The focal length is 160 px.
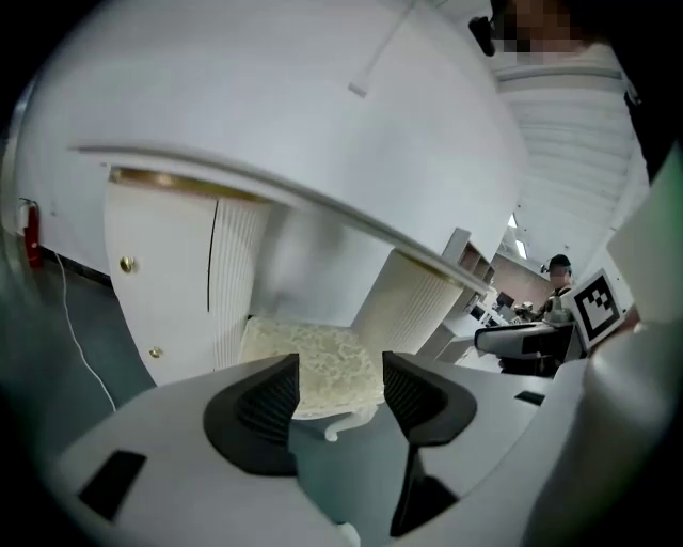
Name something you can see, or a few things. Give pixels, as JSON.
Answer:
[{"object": "stool", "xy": [311, 358]}, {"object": "table", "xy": [176, 230]}]

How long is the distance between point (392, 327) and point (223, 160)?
56.6 cm

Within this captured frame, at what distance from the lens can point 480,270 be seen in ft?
4.055

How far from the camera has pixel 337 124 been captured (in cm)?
62.1

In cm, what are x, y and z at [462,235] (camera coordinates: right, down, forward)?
(87.0, -28.2, 99.0)

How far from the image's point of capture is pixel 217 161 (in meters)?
0.204

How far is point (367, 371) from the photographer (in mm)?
373

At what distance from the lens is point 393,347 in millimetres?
465

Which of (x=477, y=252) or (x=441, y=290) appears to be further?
(x=477, y=252)

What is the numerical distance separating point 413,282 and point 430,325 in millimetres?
152

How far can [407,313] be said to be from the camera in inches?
17.37

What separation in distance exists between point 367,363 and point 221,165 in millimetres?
546

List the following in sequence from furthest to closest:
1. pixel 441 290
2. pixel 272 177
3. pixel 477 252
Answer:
pixel 477 252 > pixel 441 290 > pixel 272 177

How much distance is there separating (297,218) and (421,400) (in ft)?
2.784

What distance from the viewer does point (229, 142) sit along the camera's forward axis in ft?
1.682

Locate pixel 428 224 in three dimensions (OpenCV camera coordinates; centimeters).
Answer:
(59.3, -34.2, 100.5)

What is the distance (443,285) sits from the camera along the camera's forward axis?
0.402 meters

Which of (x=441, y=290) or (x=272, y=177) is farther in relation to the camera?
(x=441, y=290)
